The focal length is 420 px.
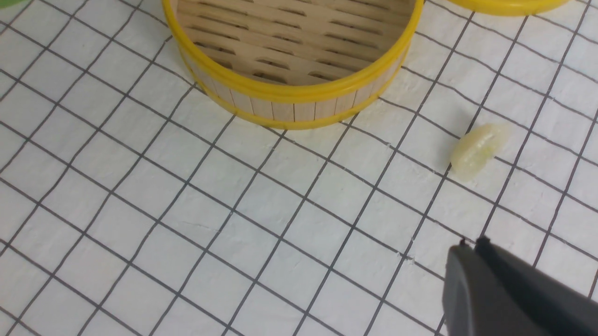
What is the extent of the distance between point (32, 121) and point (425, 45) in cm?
38.0

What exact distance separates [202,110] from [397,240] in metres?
0.214

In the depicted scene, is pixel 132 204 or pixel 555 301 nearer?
pixel 555 301

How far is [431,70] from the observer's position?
1.356 ft

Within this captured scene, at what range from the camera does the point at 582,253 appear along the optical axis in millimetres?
359

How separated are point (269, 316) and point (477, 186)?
211 mm

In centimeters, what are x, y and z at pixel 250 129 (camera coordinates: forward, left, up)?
(39.4, 5.3, 4.4)

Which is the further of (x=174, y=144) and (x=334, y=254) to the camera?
(x=174, y=144)

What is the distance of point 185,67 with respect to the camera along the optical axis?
0.413 meters

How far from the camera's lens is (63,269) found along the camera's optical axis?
35.1 centimetres

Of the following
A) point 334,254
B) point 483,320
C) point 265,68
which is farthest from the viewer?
point 265,68

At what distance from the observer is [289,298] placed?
1.131ft

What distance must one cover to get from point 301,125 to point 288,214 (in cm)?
8.3

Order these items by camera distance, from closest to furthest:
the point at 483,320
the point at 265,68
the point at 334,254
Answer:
the point at 483,320 < the point at 334,254 < the point at 265,68

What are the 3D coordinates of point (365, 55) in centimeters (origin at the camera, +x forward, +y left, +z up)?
(38.4, -5.2, 10.9)

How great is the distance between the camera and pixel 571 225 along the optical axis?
0.366 metres

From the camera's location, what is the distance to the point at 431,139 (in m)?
0.390

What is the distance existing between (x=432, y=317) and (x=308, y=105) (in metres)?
0.199

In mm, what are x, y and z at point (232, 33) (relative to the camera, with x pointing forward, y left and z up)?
(394, 69, 132)

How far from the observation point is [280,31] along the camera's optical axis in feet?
1.300

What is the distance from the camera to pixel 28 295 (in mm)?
343

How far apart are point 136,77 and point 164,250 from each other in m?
0.172

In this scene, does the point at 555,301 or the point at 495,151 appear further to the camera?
the point at 495,151
